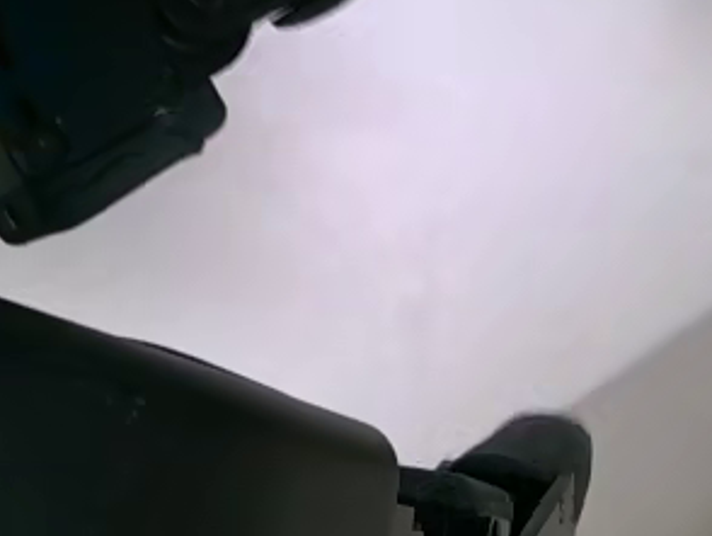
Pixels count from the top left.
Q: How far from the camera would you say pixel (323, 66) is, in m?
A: Pixel (323, 66) sits about 0.37 meters away.
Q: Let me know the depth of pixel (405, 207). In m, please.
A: About 0.46 meters from the camera.
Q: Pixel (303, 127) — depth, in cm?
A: About 38 centimeters.
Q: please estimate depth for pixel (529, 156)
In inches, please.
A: Roughly 20 inches from the viewpoint.
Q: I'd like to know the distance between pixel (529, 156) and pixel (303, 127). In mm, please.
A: Somewhere around 163 millimeters.
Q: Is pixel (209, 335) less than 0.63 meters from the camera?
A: yes
